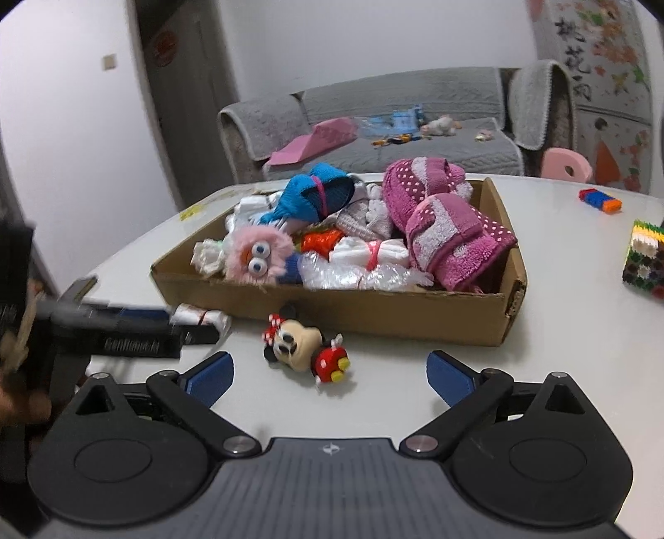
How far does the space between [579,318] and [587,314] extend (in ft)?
0.036

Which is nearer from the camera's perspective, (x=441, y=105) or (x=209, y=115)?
(x=441, y=105)

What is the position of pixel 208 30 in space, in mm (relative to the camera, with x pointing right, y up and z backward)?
(-873, 1815, -1529)

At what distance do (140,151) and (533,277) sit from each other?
176.2 cm

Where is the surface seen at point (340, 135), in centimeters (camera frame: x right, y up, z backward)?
(4.9, 68.3, -132.3)

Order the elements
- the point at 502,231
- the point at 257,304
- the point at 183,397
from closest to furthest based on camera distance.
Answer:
the point at 183,397 → the point at 502,231 → the point at 257,304

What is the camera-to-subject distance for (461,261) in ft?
0.644

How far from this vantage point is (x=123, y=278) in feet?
1.378

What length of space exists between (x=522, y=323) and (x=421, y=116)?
1.513 metres

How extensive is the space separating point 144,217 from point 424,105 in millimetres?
1607

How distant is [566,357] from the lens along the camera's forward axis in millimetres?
155

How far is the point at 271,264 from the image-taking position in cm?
25.3

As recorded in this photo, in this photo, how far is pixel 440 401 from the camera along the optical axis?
0.160 metres

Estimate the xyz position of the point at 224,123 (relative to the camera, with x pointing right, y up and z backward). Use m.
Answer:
(-0.530, 0.805, -1.350)

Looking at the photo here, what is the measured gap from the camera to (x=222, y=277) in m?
0.320

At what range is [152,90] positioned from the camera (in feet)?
6.272

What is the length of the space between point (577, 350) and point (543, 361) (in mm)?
31

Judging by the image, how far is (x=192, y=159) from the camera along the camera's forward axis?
222.3 centimetres

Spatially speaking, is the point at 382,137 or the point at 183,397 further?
the point at 382,137

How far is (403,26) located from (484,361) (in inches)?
74.03

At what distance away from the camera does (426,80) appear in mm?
1325

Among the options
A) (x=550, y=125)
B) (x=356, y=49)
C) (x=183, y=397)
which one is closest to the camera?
(x=183, y=397)
